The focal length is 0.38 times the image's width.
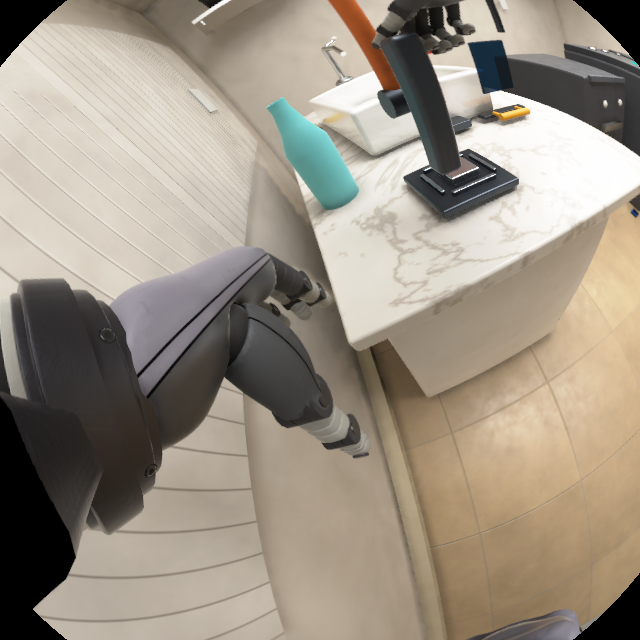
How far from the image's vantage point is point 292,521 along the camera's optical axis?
333mm

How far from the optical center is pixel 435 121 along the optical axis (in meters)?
0.17

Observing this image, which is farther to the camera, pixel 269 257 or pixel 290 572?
pixel 290 572

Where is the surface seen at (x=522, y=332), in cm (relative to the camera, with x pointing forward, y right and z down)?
(65.2, 70.5, 4.3)

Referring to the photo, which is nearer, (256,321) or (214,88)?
(256,321)

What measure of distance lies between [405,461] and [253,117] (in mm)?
2730

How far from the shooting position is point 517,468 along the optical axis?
0.64 meters

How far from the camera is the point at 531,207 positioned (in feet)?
0.79

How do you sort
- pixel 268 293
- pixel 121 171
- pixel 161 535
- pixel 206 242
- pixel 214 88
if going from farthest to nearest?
pixel 214 88, pixel 206 242, pixel 121 171, pixel 161 535, pixel 268 293

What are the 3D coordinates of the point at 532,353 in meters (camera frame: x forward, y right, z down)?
(0.809, 0.957, 0.151)

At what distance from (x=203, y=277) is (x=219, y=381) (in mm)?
32

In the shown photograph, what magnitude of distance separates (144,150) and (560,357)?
1594 mm

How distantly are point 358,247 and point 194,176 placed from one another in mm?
473

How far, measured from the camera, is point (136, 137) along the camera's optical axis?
322 millimetres

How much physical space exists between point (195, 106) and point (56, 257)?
1.02m

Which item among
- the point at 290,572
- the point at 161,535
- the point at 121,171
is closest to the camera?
the point at 161,535

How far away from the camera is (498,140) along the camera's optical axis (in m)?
0.32

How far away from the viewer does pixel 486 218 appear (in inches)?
10.88

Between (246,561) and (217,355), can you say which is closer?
(217,355)

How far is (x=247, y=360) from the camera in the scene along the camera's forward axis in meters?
0.07

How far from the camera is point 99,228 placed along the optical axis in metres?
0.22

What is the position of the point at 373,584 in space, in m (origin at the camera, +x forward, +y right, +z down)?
(0.372, 0.144, 0.713)
